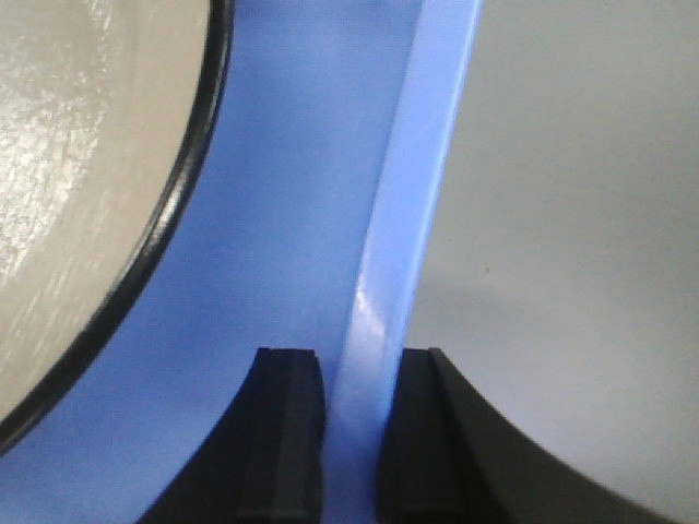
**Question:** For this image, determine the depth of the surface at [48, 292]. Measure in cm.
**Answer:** 12.1 centimeters

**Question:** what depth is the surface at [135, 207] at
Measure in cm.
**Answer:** 12.4 centimeters

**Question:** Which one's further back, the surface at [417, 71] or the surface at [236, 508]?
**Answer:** the surface at [417, 71]

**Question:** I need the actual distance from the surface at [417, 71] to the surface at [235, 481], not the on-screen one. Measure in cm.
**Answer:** 8.7 centimeters

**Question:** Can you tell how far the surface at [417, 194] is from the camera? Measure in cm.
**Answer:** 11.0 centimeters

